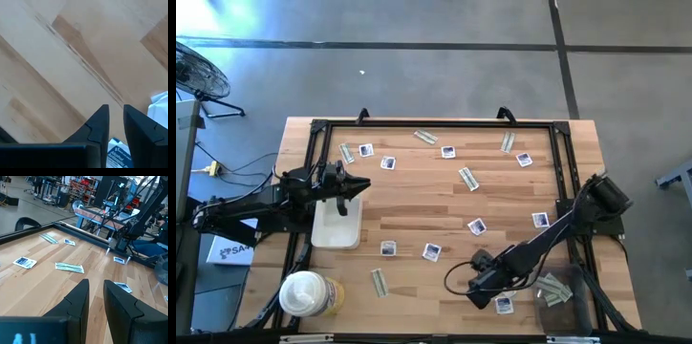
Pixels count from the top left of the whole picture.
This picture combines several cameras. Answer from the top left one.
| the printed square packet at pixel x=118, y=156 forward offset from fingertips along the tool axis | 0.032 metres |
